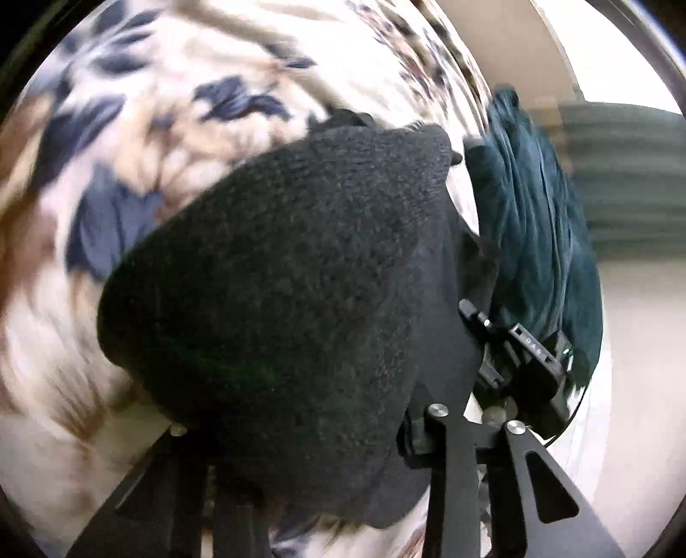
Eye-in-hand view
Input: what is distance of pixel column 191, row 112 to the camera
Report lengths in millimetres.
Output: 72 millimeters.
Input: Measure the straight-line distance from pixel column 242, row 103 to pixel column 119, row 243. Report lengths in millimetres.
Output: 79 millimeters.
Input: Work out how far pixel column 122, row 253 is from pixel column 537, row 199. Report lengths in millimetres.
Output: 568 millimeters.
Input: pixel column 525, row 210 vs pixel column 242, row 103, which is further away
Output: Pixel column 525, row 210.
